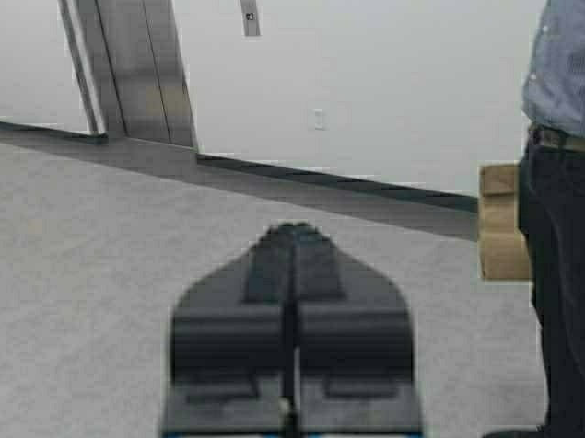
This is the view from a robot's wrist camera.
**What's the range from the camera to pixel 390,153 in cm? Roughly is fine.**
296 cm

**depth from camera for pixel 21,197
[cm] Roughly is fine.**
361 cm

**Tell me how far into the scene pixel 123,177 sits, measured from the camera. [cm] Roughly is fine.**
375 cm

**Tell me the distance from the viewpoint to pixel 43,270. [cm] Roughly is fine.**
269 cm

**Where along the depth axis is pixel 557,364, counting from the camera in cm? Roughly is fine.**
125 cm

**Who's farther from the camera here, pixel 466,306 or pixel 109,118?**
pixel 109,118

